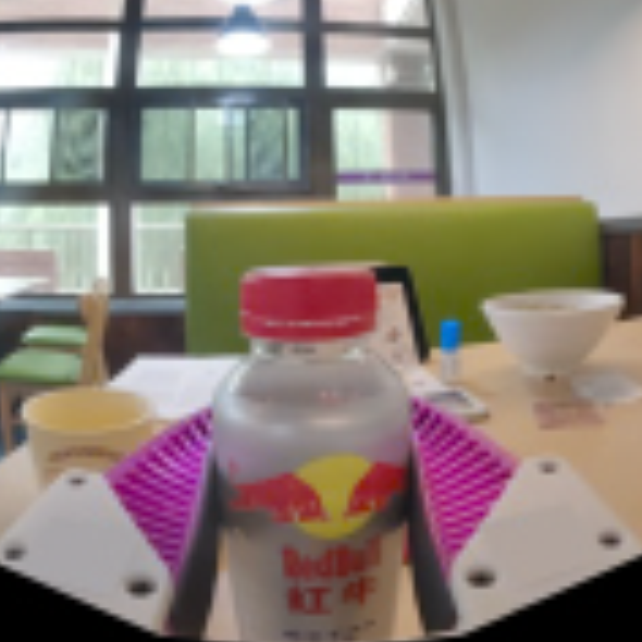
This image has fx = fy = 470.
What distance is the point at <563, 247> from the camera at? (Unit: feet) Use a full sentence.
The range from the camera to the point at <563, 247> is 4.6 ft.

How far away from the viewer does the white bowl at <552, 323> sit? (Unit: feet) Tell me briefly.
The white bowl at <552, 323> sits 1.8 ft from the camera.

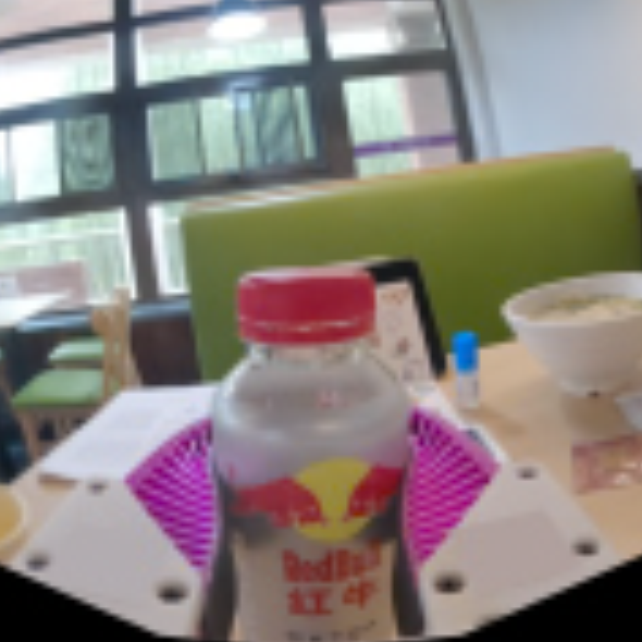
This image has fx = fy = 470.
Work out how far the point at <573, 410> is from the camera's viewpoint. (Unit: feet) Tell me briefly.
The depth of the point at <573, 410> is 1.6 ft.

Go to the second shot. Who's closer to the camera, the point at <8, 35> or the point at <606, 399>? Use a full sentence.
Checking the point at <8, 35> against the point at <606, 399>, the one with less depth is the point at <606, 399>.

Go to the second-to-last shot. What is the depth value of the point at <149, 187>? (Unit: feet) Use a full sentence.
By my estimate, the point at <149, 187> is 9.4 ft from the camera.

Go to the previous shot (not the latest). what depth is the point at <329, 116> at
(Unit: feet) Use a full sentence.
From where the picture was taken, the point at <329, 116> is about 10.0 ft away.

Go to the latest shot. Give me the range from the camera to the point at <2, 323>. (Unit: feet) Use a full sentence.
The camera's distance to the point at <2, 323> comes out to 5.2 ft.

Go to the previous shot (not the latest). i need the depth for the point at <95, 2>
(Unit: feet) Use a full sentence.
The camera is separated from the point at <95, 2> by 8.2 ft.

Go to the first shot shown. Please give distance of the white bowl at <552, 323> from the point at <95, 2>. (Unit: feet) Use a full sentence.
In the real scene, the white bowl at <552, 323> and the point at <95, 2> are separated by 11.4 ft, point to point.

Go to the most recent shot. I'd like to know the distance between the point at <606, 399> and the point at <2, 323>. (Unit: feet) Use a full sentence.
The direct distance between the point at <606, 399> and the point at <2, 323> works out to 6.3 ft.

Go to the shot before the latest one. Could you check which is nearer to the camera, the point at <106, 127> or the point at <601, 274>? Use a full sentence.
The nearer to the camera, of the point at <106, 127> and the point at <601, 274>, is the point at <601, 274>.

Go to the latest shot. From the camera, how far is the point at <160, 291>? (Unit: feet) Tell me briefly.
The depth of the point at <160, 291> is 9.8 ft.

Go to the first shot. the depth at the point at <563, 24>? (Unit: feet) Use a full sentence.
The camera sees the point at <563, 24> at a depth of 5.3 ft.

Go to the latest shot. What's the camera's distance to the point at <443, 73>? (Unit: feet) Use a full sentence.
The camera sees the point at <443, 73> at a depth of 10.0 ft.

